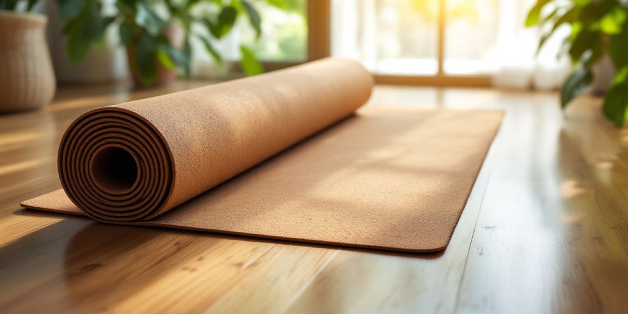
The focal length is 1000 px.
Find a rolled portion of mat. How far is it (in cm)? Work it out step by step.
Position in the image: (199, 137)
Opposite edges: (63, 184), (372, 79)
Size in pixels = sqrt((372 - 63)**2 + (184 - 79)**2) = 326 px
True size ~ 39.0 cm
Distance = focal length * true size / size in pixels = 1000 * 39.0 / 326 = 119.6 cm
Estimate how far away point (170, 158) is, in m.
1.131
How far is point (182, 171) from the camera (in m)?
1.139
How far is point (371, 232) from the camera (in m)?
1.084
